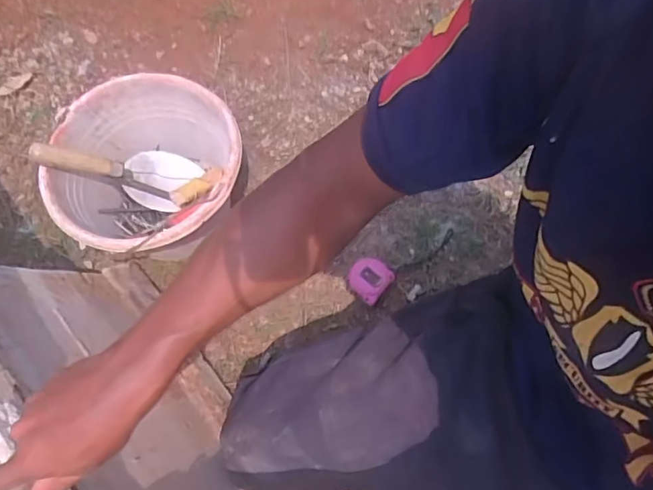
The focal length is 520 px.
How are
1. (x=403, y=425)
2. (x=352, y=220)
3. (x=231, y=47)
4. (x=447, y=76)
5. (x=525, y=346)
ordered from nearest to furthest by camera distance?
(x=447, y=76), (x=352, y=220), (x=525, y=346), (x=403, y=425), (x=231, y=47)

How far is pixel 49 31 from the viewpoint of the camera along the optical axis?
1.055 meters

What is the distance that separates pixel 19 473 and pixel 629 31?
45.7cm

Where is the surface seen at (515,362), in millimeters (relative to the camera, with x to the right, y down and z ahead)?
(170, 106, 468)

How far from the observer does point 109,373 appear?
0.368m

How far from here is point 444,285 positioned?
2.838 feet

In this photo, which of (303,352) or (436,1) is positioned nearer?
(303,352)

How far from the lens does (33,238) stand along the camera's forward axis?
90.5cm

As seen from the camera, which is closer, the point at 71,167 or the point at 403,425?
the point at 403,425

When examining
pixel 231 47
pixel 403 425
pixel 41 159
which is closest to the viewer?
pixel 403 425

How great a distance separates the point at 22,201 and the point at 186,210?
12.86 inches

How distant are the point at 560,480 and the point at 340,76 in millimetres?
781

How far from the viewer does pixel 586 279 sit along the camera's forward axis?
0.296m

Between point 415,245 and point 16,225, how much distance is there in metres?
0.700

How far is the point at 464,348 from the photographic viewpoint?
19.77 inches

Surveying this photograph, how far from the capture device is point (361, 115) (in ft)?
1.238

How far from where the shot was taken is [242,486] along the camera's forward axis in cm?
64.9

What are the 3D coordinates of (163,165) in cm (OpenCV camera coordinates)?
(-26.9, -13.2, 86.4)

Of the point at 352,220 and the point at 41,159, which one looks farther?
the point at 41,159

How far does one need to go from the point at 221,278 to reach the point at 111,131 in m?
0.576

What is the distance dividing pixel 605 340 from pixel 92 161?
2.312ft

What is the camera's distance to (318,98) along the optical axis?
0.978 m

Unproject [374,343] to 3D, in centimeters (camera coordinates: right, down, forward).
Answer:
(5.2, 10.8, 56.9)
